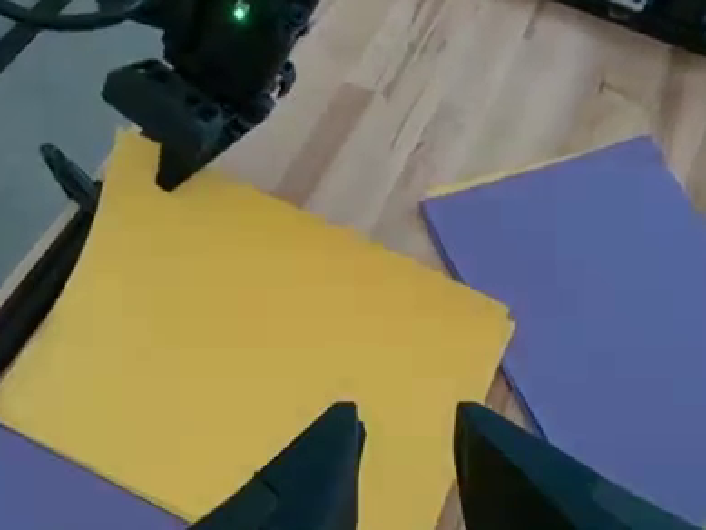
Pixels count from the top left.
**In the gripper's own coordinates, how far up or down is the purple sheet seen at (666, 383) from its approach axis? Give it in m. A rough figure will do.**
Down by 0.14m

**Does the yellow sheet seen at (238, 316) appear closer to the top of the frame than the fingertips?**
Yes

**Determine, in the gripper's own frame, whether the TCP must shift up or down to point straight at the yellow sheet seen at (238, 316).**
Down

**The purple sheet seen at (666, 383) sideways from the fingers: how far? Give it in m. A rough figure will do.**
Right by 0.23m

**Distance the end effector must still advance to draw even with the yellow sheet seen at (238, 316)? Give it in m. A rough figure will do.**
Around 0.32m

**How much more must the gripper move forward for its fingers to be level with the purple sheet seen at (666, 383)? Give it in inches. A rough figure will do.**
Around 12in

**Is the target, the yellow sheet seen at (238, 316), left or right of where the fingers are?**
Left

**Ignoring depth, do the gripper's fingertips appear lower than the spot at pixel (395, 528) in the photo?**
No

